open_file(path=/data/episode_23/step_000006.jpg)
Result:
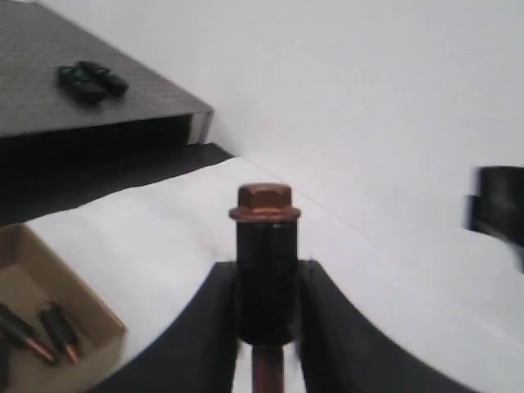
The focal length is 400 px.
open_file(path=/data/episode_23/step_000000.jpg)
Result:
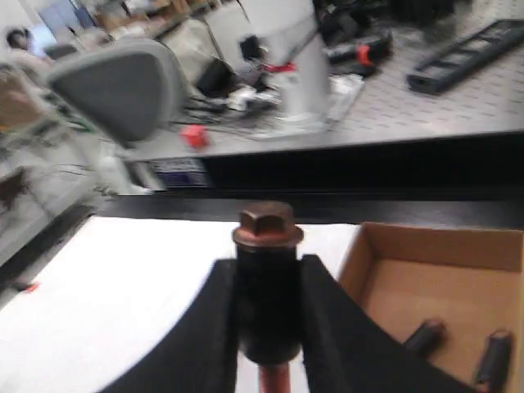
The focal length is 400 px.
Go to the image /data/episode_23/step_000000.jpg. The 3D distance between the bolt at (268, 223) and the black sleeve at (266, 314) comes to 24mm.
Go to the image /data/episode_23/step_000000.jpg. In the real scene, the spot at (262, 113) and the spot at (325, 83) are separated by 211mm, point to point.
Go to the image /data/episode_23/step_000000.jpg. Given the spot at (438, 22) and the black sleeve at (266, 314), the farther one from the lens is the spot at (438, 22).
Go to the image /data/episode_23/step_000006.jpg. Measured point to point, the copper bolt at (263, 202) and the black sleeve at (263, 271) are 18mm apart.
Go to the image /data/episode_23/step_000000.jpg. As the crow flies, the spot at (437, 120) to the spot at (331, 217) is 196mm.
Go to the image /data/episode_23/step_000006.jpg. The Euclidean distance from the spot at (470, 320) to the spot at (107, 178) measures 412mm.
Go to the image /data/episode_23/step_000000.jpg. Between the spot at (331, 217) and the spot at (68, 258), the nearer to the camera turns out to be the spot at (331, 217).
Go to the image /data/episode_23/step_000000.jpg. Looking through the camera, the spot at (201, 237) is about 672mm away.
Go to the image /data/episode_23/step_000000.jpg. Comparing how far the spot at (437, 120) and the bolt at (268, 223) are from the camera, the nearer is the bolt at (268, 223).
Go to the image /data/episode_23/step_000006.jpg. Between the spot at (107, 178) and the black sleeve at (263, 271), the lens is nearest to the black sleeve at (263, 271).
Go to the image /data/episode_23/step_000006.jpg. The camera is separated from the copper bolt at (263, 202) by 106mm.
